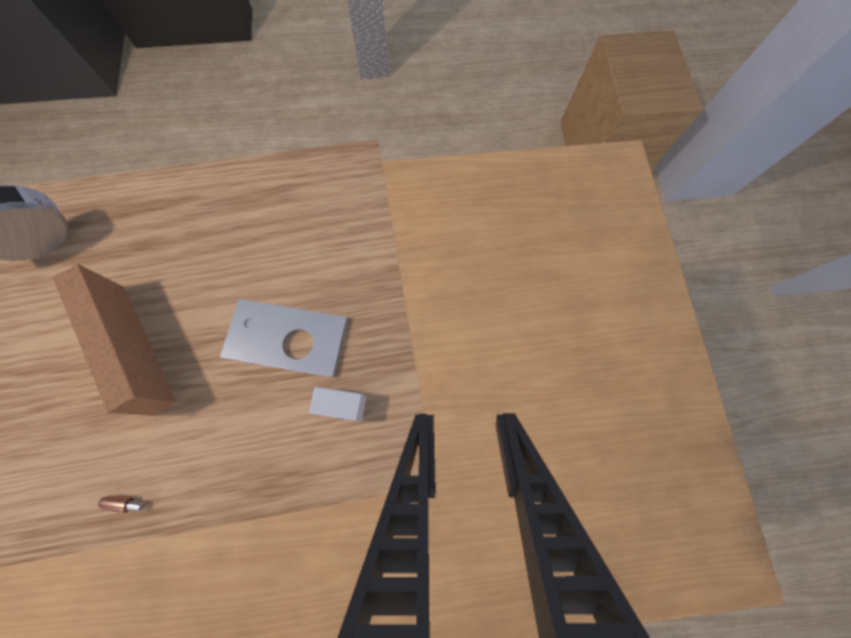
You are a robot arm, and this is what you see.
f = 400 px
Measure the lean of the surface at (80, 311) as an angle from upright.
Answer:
90 degrees
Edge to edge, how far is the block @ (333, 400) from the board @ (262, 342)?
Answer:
1.5 centimeters
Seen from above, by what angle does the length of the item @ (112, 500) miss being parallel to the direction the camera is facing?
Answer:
87 degrees
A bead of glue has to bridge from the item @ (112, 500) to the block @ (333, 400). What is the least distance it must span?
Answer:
18.6 centimeters
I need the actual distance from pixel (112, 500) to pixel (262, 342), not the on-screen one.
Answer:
20.5 centimeters
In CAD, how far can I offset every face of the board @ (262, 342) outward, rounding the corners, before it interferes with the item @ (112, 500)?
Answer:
15.7 centimeters
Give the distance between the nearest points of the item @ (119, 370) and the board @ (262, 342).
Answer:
6.2 centimeters
